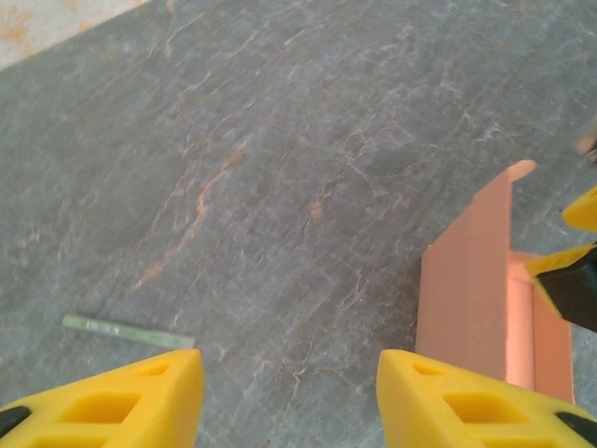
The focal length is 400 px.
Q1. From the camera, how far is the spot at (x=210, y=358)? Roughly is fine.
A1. 34 cm, roughly.

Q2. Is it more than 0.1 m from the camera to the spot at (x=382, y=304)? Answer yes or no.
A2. Yes

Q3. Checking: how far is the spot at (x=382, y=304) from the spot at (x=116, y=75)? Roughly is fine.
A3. Looks like 38 cm.

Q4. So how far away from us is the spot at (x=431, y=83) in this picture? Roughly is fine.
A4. Approximately 44 cm.

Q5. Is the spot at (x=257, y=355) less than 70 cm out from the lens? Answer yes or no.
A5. Yes

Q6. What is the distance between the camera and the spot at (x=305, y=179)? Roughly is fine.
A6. 40 cm.

